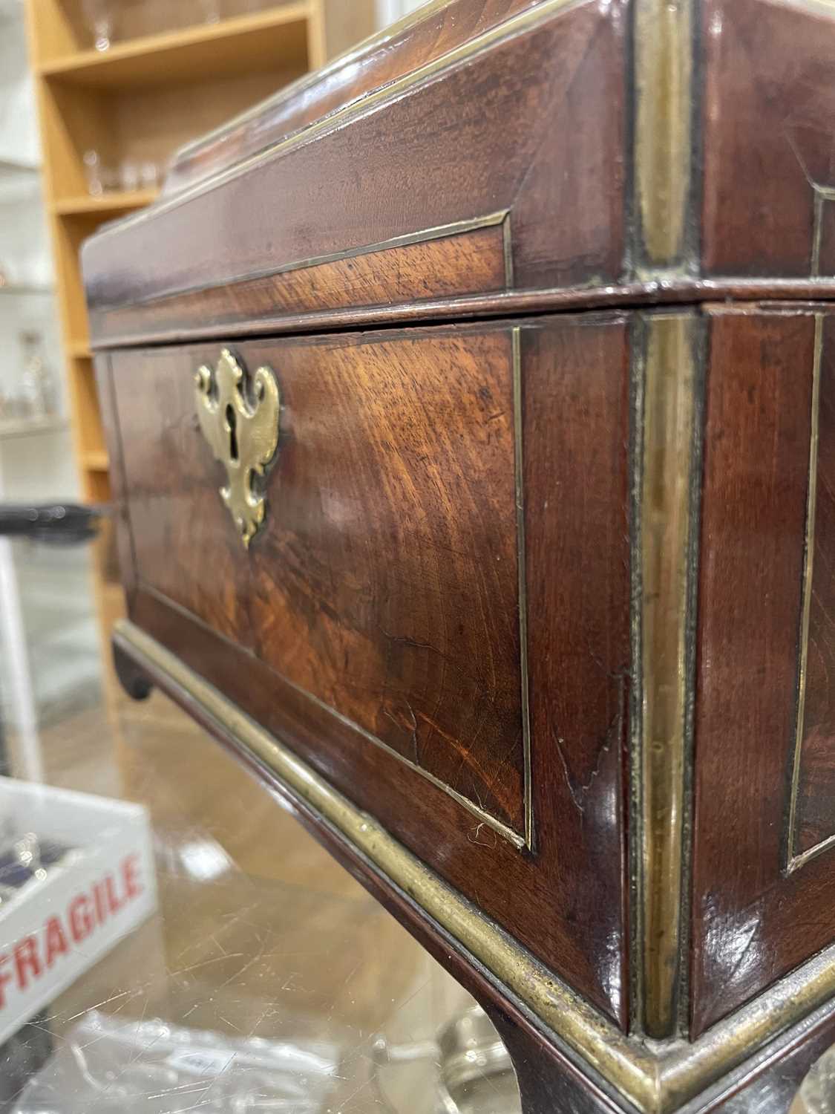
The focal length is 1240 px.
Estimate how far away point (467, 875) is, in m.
0.19
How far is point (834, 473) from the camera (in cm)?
16.0
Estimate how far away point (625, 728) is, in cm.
15.5
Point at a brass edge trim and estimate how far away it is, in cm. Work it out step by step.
Location: (667, 653)
Edges: (656, 1037), (667, 318)
Size in pixels = √((667 − 656)² + (1037 − 318)²) = 719 px
True size ≈ 8.8 cm
Distance = focal length × true size ÷ size in pixels = 1240 × 8.8 ÷ 719 = 15.2 cm
